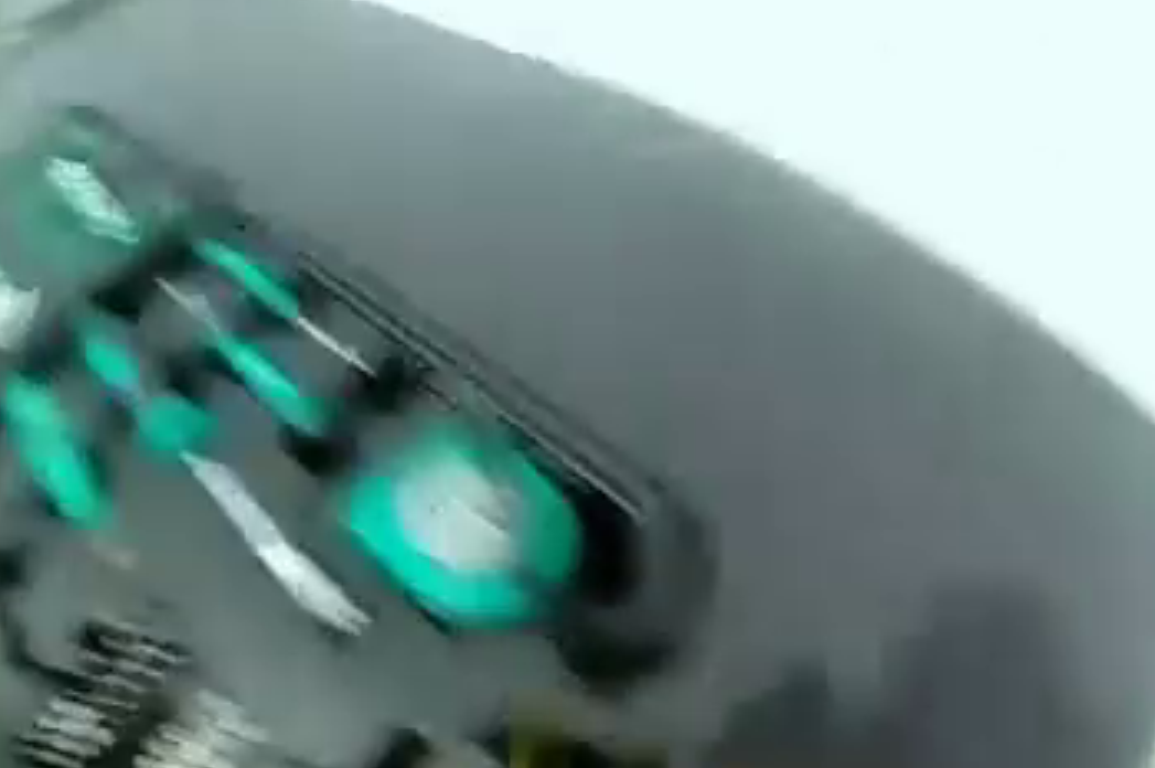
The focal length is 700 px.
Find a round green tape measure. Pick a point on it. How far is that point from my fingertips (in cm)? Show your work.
Where the fingertips would meet: at (667, 762), depth ≈ 12.8 cm
Round green tape measure: at (455, 524), depth ≈ 20.1 cm
Ahead = object depth - fingertip depth = 20.1 - 12.8 = 7.3 cm
Right of the fingertips ≈ -5.6 cm
Down from the fingertips ≈ -4.1 cm
Distance = √(ahead² + right² + down²) = √(7.3² + (-5.6)² + (-4.1)²) = 10.1 cm
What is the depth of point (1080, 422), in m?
0.28
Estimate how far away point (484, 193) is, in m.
0.33
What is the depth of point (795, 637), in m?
0.22
